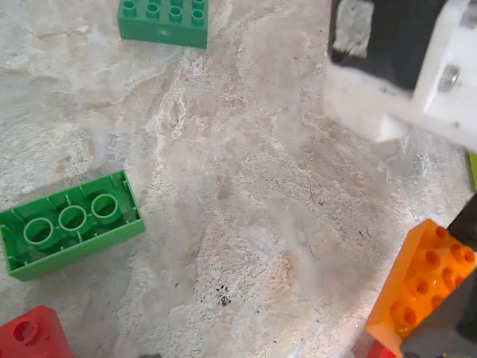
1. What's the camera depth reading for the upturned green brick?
7.4 inches
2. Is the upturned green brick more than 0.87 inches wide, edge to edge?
yes
